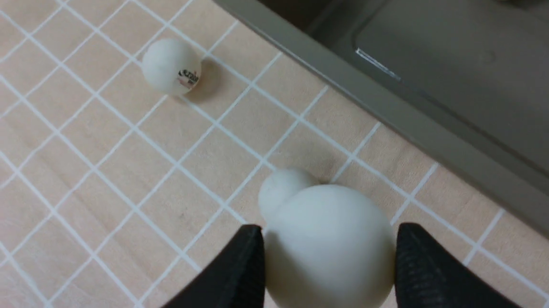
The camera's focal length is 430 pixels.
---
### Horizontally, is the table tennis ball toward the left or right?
left

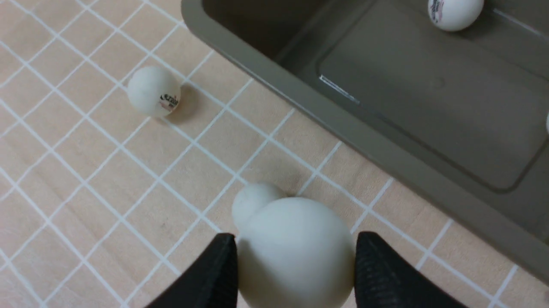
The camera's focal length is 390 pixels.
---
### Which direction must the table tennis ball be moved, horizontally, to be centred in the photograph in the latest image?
right

